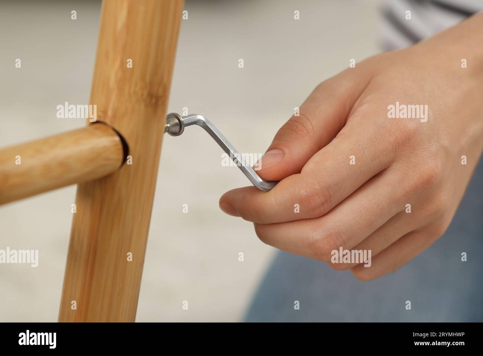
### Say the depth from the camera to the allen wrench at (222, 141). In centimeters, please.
around 32 cm

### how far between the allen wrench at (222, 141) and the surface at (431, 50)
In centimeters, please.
around 15 cm

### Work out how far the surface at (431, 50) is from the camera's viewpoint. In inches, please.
around 16 in

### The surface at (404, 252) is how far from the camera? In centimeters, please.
around 40 cm

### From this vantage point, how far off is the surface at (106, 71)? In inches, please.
around 11 in

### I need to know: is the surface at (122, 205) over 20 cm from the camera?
yes

